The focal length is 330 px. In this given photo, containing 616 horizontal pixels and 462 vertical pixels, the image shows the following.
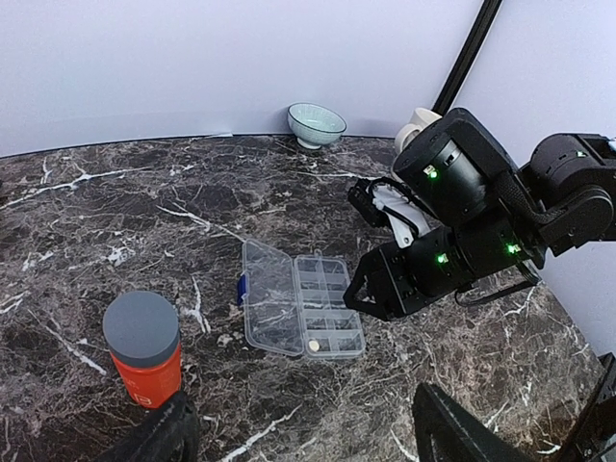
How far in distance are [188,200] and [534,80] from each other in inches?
29.46

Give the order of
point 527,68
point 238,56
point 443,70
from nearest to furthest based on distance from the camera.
point 238,56
point 527,68
point 443,70

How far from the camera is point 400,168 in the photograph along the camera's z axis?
0.21 meters

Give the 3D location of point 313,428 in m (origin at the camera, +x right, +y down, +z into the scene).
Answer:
(0.013, 0.183, 0.270)

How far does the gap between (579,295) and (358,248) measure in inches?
20.76

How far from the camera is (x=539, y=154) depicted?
0.659 ft

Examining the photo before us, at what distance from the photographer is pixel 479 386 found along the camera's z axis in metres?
0.34

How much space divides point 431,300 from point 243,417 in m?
0.20

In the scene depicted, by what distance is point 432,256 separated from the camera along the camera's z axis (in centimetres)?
25.5

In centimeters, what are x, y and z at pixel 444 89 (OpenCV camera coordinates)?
(37.6, -36.9, 74.9)

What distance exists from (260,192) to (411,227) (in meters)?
0.26

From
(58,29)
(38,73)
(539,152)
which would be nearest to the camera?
(539,152)

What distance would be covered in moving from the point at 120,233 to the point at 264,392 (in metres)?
0.25

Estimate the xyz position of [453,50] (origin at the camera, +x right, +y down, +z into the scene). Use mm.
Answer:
(378, -444, 664)

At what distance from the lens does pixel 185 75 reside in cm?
48.4

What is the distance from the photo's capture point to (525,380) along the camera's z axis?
36.0cm

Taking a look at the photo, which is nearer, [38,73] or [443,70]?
[38,73]

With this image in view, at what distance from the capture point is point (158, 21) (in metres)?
0.40

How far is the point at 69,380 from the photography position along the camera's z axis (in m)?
0.23

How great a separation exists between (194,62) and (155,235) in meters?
0.30

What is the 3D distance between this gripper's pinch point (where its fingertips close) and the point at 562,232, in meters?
0.19

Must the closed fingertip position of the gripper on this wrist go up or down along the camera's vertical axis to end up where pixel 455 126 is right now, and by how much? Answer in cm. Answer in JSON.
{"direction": "up", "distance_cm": 12.1}

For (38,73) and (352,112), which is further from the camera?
(352,112)

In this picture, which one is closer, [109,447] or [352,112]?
[109,447]

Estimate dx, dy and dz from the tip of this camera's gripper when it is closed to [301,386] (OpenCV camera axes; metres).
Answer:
(0.000, 0.096, 0.206)

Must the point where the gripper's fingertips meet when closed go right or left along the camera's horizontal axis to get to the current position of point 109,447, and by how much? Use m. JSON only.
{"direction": "left", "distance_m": 0.162}

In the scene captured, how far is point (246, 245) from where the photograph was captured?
1.332ft
